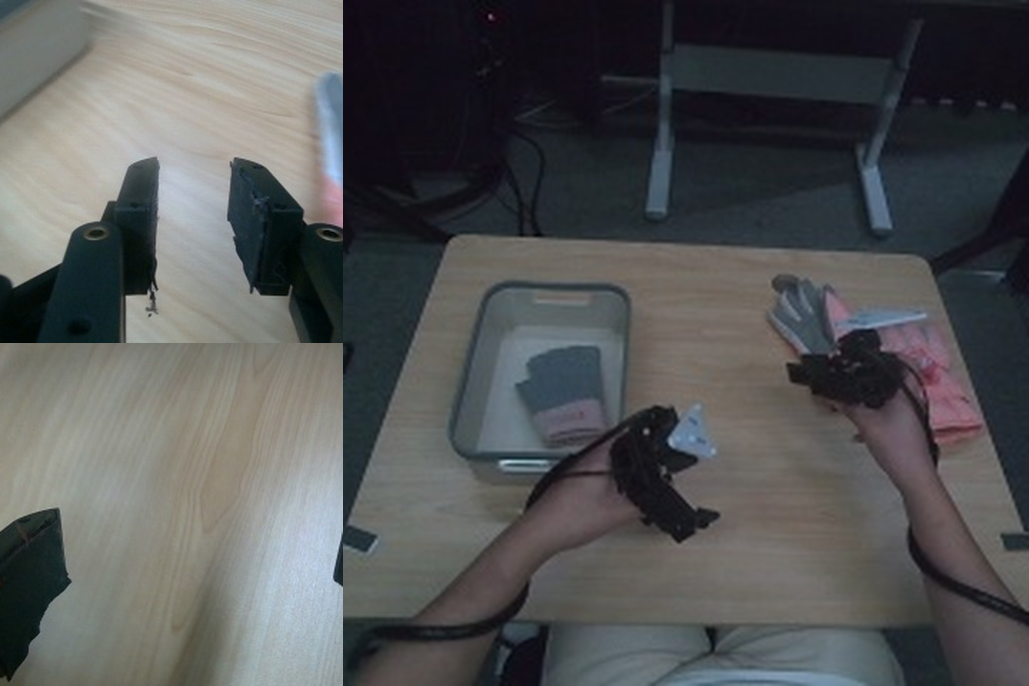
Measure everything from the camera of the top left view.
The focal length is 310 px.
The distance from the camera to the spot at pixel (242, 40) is 30.0 cm.
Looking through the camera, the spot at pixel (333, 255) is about 6.5 cm away.
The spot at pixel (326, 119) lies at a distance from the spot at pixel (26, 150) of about 22.9 cm.
